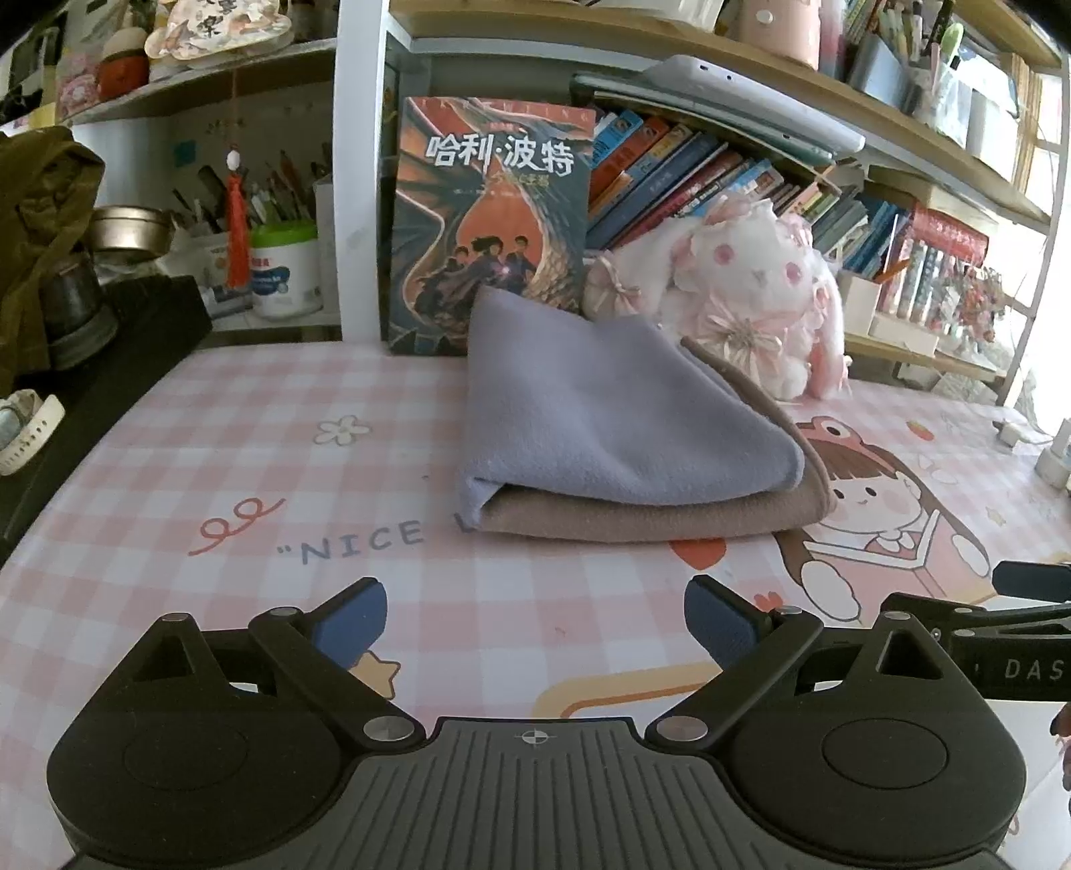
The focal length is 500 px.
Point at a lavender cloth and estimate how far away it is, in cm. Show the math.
Position in the image: (604, 412)
Edge pixels: (467, 407), (777, 425)
Apparent size = √((777 - 467)² + (425 - 407)²) = 311 px
Physical size ≈ 16.1 cm
Distance = focal length × physical size / apparent size = 500 × 16.1 / 311 = 25.9 cm
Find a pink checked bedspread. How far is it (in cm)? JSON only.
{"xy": [273, 475], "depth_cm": 27.5}
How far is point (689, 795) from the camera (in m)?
0.047
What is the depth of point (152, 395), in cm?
34.2
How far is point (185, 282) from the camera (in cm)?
40.7
